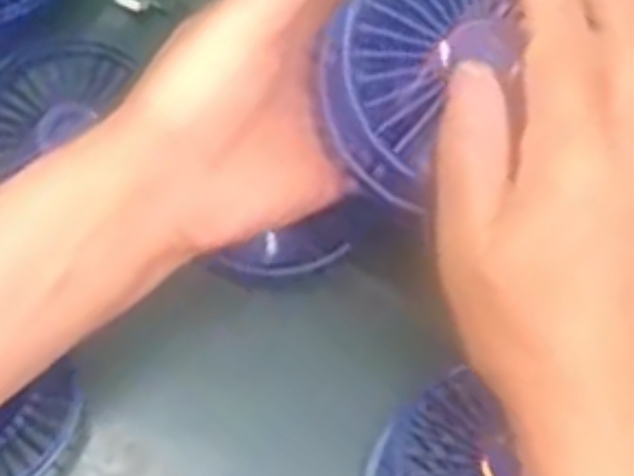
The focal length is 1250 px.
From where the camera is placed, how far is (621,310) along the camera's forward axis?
1.317ft

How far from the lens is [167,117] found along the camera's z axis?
15.80 inches

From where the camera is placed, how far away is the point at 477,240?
1.305ft

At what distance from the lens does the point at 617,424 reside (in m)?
0.400

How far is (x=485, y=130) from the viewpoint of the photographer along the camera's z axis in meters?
0.394

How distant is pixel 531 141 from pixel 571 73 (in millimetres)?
24

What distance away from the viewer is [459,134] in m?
0.395

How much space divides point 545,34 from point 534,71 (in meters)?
0.012

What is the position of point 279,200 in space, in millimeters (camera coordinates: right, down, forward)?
(-13, -13, 430)

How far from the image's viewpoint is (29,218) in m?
0.407

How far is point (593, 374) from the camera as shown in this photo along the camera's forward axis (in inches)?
15.70

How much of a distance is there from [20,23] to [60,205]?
0.145 m

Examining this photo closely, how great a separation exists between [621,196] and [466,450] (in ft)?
0.444

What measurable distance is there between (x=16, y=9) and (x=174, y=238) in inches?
6.35

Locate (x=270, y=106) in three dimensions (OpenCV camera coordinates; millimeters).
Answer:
(-15, -44, 416)

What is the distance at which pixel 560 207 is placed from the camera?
396mm

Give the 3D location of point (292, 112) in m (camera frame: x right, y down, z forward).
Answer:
(-0.008, -0.042, 0.420)

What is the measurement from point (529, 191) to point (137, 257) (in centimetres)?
12.6
